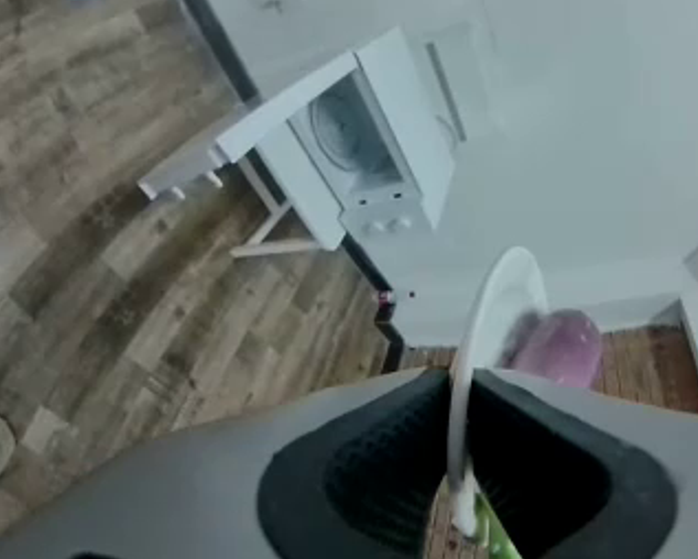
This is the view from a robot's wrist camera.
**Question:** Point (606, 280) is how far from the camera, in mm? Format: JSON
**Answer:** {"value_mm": 1072}

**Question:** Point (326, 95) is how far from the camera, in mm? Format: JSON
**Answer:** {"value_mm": 777}

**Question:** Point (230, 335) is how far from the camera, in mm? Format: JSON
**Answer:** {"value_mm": 1103}

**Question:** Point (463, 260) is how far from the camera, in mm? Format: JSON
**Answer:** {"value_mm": 1328}

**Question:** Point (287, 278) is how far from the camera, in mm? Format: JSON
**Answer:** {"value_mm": 1303}

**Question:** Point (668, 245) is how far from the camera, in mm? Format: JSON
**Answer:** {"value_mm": 877}

